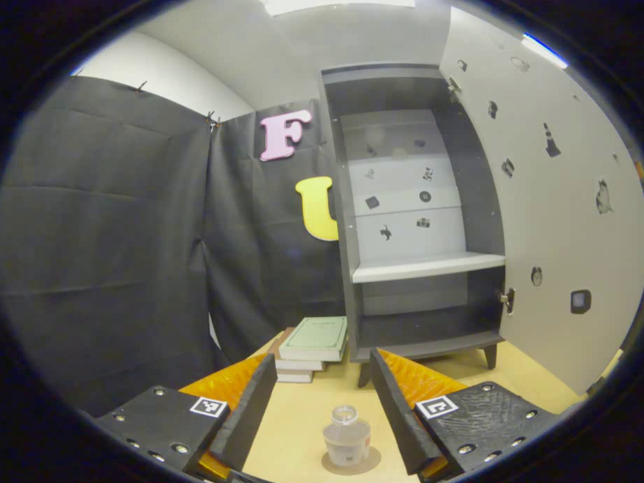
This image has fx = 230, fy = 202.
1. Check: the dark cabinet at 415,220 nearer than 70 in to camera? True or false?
True.
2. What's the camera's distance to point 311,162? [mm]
1028 mm.
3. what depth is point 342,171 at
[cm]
53.8 cm.
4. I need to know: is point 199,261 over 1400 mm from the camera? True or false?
False.
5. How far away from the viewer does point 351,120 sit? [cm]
77.2 cm.
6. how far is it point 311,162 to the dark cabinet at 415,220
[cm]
60.3 cm.
